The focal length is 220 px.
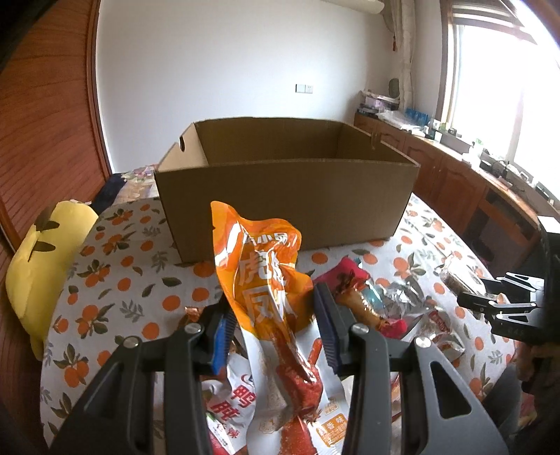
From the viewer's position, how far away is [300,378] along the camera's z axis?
0.080 m

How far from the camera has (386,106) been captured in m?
1.621

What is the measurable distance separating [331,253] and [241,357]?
171 millimetres

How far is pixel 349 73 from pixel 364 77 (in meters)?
0.185

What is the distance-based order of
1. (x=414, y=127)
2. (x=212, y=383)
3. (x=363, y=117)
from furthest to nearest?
(x=363, y=117) → (x=414, y=127) → (x=212, y=383)

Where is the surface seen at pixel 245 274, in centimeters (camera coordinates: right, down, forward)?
(-1.6, 2.1, 10.3)

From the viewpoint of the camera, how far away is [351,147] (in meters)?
0.372

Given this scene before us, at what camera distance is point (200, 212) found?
20.0 cm

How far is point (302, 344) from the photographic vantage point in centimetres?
9.4

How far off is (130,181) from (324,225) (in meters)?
1.046

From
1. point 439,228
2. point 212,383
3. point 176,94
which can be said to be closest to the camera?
point 212,383

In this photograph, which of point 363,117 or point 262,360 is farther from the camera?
point 363,117

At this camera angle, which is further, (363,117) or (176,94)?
(363,117)

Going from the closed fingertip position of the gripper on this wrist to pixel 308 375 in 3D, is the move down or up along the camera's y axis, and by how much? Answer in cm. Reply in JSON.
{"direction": "down", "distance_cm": 3.0}

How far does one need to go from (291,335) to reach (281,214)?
0.147 meters

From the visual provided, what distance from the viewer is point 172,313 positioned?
191 millimetres

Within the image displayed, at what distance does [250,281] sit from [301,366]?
47 millimetres

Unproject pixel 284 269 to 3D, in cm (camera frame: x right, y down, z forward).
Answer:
(0.3, 2.0, 11.3)

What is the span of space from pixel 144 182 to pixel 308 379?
109.8cm

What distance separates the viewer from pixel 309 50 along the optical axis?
141.5 cm

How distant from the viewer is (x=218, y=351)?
7.0 cm

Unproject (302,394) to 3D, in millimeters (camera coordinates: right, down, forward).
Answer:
(11, 73, 76)

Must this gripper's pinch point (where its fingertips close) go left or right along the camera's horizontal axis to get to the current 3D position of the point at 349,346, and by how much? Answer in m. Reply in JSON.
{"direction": "right", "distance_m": 0.027}

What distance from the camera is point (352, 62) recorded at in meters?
1.538

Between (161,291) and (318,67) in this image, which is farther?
(318,67)

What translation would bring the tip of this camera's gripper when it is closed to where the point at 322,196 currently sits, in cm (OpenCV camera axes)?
(4.6, -7.2, 8.9)

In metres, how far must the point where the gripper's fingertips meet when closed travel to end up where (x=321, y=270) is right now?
0.130
